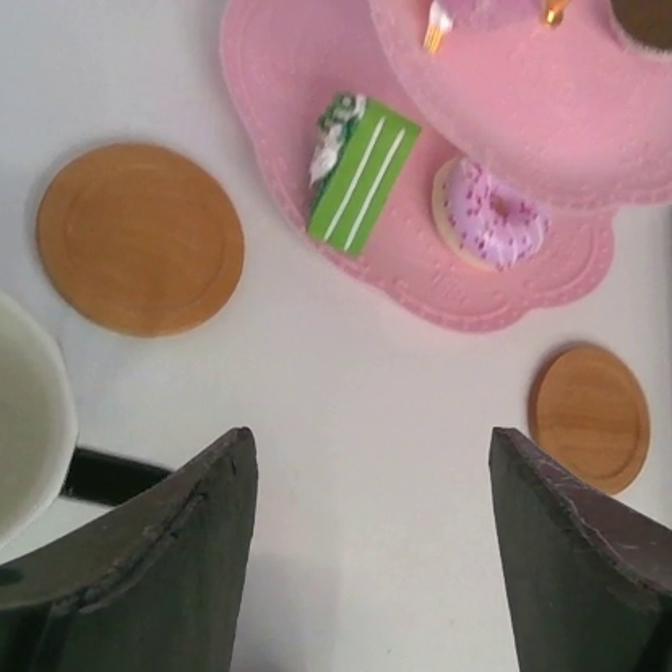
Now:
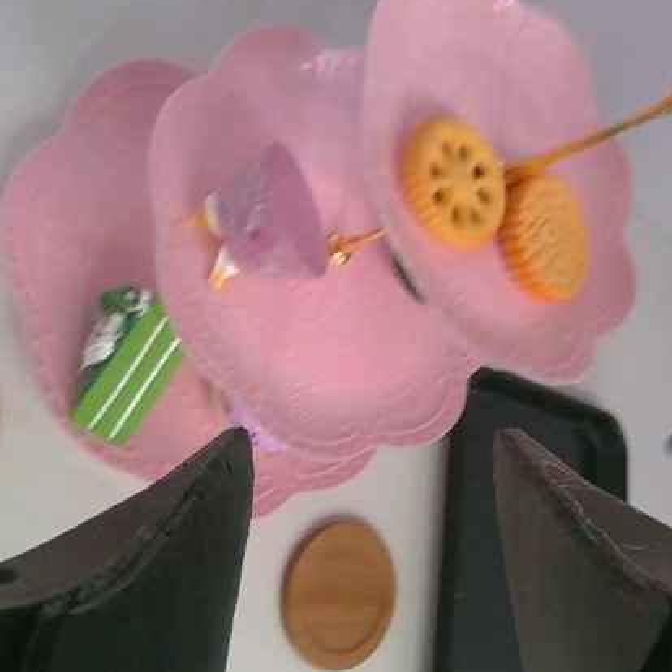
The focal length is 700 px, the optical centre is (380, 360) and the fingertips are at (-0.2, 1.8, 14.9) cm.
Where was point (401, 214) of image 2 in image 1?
out of view
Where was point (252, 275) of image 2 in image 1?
[468, 24]
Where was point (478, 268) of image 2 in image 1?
out of view
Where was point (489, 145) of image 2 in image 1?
out of view
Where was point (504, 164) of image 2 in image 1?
out of view
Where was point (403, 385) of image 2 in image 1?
[638, 150]
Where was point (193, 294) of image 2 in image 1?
[411, 54]
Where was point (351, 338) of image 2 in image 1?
[576, 103]
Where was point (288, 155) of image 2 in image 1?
out of view
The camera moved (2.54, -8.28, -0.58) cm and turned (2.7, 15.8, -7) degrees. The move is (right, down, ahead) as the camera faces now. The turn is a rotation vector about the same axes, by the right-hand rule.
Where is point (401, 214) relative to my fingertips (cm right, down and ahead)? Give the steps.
Same point in image 1: out of view, so can't triangulate
Estimated depth: about 21.7 cm
Right of the camera = (x - centre x) * depth / focal length = (401 - 380) * 21.7 / 700 = 0.7 cm
Down from the camera = (y - centre y) * depth / focal length = (214 - 360) * 21.7 / 700 = -4.5 cm
Offset = (right, down, depth) - fingertips = (0.7, -4.5, 21.7) - (-0.2, 1.8, 14.9) = (0.9, -6.3, 6.8) cm
Would the fingertips close on that exact spot? no
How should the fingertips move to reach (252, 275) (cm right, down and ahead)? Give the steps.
Same point in image 1: (468, 24)
Lens distortion: small
Corrected for the turn = (468, 24) rotated by (-2.7, -15.8, 7) degrees = (312, 66)
Disparity in y = 66 - 275 = -209 px
Pixels from centre = 66 - 360 = -294 px
Depth = (focal length * move down - pixels from centre * move ahead) / disparity = (700 * (-8.28) - (-294) * (-0.58)) / (-209) = (-5796 - 170.52) / (-209) = -5966.52 / (-209) = 28.5 cm
Right of the camera = (x - centre x) * depth / focal length = (252 - 380) * 28.5 / 700 = -5.2 cm
Down from the camera = (y - centre y) * depth / focal length = (275 - 360) * 28.5 / 700 = -3.5 cm
Offset = (right, down, depth) - fingertips = (-5.2, -3.5, 28.5) - (-0.2, 1.8, 14.9) = (-5.0, -5.3, 13.6) cm
Would the fingertips close on that exact spot? no
